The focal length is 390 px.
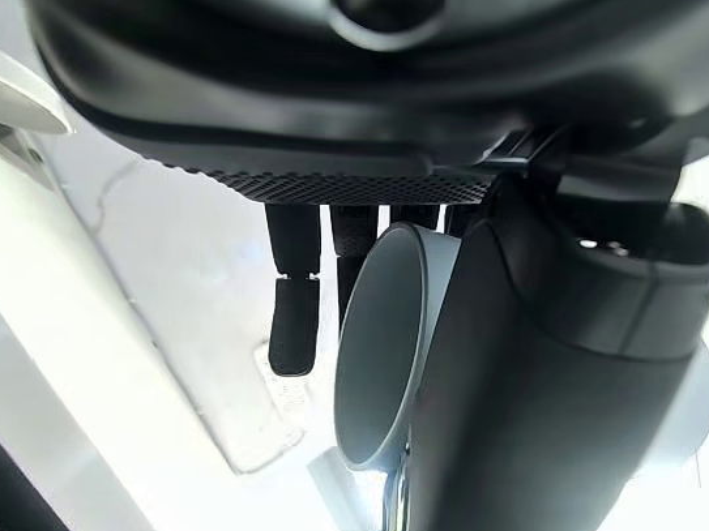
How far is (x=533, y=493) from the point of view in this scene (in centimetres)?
6.5

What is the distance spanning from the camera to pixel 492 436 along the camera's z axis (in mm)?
64

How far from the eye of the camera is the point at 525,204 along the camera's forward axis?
0.06m

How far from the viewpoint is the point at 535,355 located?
0.06 m

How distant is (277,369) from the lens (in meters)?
0.16

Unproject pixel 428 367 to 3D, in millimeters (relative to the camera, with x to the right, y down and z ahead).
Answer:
(14, 20, 75)

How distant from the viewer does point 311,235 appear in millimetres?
151

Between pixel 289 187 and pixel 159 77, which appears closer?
pixel 159 77

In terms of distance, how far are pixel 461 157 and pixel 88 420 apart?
0.30 m

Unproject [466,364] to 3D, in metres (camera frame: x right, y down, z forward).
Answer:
(0.018, 0.016, 0.063)

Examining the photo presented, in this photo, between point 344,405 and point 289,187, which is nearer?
point 289,187

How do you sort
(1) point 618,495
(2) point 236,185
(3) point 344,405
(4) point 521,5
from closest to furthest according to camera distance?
1. (4) point 521,5
2. (1) point 618,495
3. (2) point 236,185
4. (3) point 344,405

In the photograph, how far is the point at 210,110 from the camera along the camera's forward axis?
5.4cm

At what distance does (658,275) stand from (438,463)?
0.158ft

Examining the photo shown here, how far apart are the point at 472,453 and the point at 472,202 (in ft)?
0.23

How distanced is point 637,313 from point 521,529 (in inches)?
1.75

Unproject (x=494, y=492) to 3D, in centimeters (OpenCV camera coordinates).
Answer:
(2.5, 4.0, 6.7)

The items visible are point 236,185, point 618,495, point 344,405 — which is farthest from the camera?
point 344,405

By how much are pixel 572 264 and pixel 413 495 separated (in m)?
0.06

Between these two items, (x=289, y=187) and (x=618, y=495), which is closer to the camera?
(x=618, y=495)

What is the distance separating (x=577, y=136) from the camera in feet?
0.17

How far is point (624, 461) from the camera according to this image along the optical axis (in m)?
0.06

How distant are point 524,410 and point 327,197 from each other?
7.1 centimetres
